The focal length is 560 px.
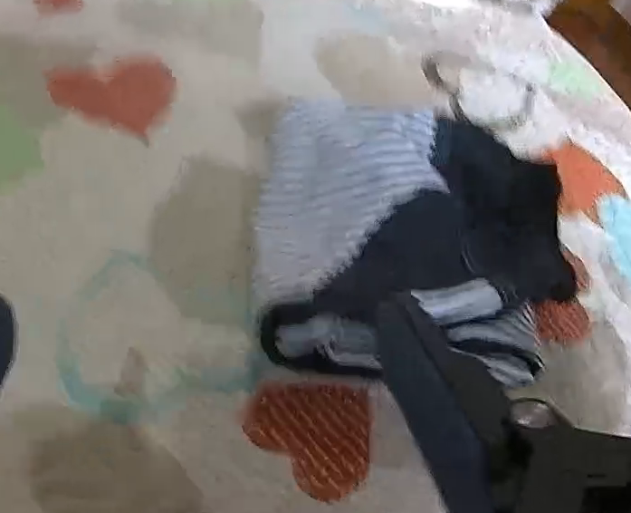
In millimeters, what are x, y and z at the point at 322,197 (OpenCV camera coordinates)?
(4, -29, 274)

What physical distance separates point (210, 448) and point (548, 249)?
0.183 metres

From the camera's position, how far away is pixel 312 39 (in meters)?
0.443

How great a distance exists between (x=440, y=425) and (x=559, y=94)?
509 millimetres

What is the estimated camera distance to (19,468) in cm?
17.8

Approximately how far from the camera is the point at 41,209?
258 millimetres

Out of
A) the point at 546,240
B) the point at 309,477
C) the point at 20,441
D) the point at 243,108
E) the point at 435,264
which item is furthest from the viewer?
the point at 243,108

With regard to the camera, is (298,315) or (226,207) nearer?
(298,315)

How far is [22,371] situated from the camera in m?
0.203

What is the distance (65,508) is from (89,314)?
8.9 cm

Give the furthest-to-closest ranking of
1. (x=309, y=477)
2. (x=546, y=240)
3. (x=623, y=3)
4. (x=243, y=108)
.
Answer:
(x=623, y=3) → (x=243, y=108) → (x=546, y=240) → (x=309, y=477)

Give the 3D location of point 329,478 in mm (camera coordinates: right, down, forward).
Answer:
(9, 91, 218)

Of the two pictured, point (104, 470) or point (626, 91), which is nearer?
point (104, 470)

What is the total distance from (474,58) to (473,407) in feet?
1.627

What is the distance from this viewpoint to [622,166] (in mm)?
434

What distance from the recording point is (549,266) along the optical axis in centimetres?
24.5

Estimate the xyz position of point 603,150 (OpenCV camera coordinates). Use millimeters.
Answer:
(260, -78, 443)

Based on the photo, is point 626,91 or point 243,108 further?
point 626,91

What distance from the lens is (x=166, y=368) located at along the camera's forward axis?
8.95 inches

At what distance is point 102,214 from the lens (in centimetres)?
27.0

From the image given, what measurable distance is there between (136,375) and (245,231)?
0.101m

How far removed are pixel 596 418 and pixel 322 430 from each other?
6.22 inches

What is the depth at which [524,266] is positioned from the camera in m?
0.241
